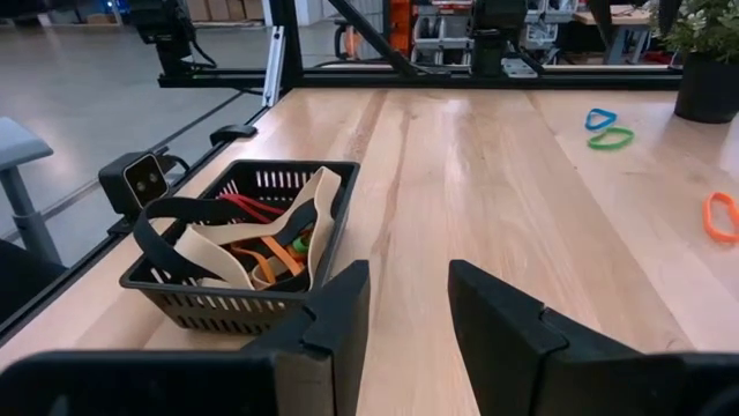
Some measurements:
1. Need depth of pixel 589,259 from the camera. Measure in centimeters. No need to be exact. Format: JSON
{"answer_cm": 29}
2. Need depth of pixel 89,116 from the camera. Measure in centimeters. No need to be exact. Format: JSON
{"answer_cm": 266}
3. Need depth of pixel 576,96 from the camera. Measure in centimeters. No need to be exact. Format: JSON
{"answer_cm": 62}
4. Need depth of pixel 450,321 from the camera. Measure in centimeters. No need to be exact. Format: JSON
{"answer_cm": 24}
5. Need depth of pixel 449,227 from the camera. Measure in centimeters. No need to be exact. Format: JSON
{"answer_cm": 33}
